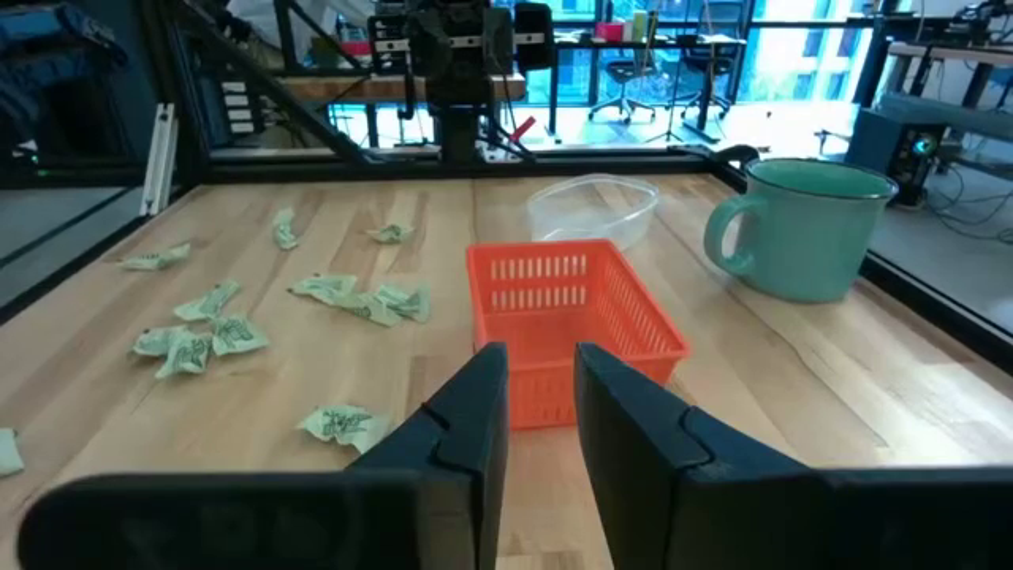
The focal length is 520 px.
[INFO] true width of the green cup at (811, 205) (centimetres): 10.4
